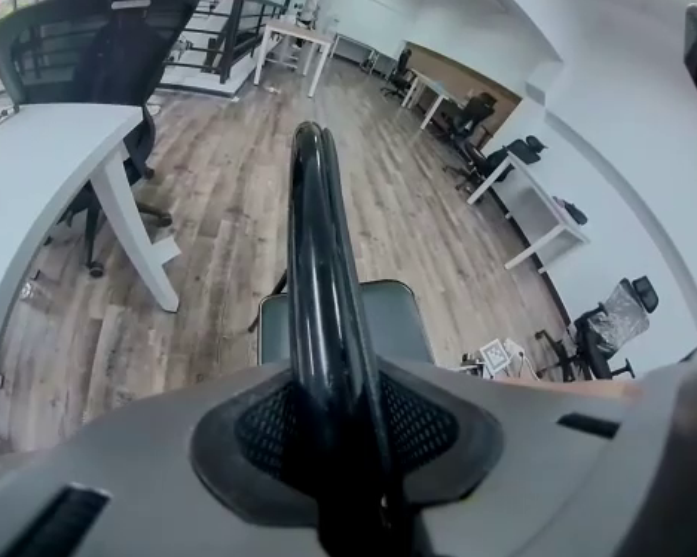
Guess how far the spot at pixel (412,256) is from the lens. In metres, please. 1.49 m
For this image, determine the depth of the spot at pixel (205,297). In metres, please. 0.82 m
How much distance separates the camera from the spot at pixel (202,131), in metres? 1.26 m
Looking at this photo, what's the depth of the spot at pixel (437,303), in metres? 1.37 m
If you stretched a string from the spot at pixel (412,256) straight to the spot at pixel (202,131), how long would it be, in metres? 1.80 m
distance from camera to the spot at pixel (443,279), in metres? 1.51 m
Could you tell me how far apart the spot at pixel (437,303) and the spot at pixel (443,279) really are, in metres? 0.22 m
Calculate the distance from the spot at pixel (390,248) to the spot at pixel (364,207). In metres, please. 0.37 m
